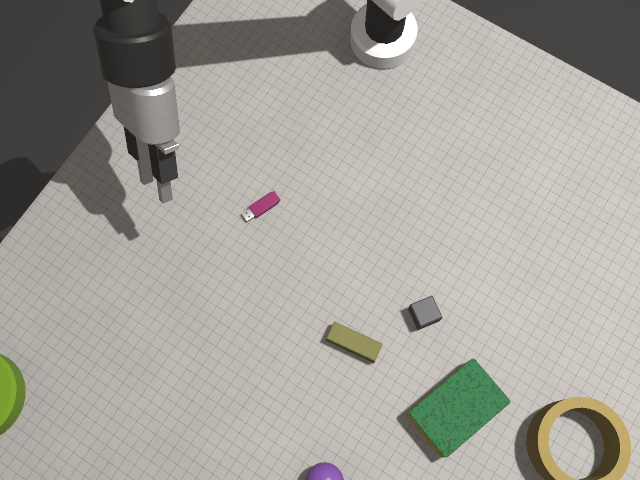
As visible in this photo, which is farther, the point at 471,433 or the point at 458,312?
the point at 458,312

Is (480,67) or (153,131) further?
(480,67)

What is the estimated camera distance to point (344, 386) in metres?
0.865

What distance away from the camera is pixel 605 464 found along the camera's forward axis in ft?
2.699

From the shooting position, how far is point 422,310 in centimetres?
86.0

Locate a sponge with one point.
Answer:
[458, 408]

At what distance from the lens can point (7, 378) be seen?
835 mm

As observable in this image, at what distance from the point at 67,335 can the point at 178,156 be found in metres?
0.257

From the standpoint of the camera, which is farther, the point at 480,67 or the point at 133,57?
the point at 480,67

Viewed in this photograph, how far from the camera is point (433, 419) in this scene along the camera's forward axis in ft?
2.697

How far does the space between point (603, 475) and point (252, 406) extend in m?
0.390

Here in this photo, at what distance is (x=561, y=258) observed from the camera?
2.972ft

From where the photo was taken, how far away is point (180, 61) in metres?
0.984

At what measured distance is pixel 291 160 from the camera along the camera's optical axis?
3.096 ft

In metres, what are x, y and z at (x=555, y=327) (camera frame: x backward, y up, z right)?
(-0.882, -0.103, 0.278)

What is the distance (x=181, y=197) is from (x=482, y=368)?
0.416m

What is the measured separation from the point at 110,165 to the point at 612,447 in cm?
67.9

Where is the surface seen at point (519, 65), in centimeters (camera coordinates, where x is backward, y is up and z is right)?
(-97.9, 22.9, 26.1)

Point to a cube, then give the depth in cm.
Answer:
(425, 312), 86.0 cm
